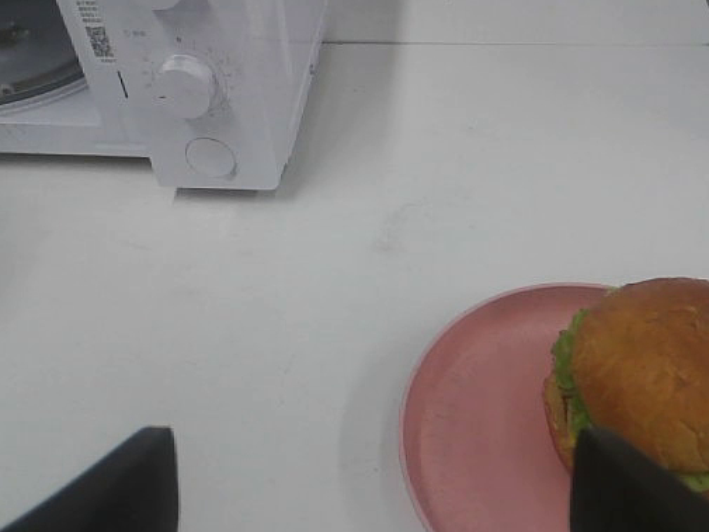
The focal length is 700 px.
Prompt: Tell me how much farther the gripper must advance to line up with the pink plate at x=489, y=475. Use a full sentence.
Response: Moving straight along its axis, the tool tip reaches the level of the pink plate after 0.213 m.

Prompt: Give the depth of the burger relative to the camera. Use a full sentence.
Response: The camera sees the burger at a depth of 0.305 m.

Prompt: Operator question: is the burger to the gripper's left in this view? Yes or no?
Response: No.

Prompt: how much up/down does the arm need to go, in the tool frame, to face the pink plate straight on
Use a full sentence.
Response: Viewed through the wrist-mounted camera, the pink plate is displaced vertically from the gripper's boresight by 0.153 m down.

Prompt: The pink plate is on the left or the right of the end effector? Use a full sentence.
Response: With respect to the fingers, the pink plate is located on the right.

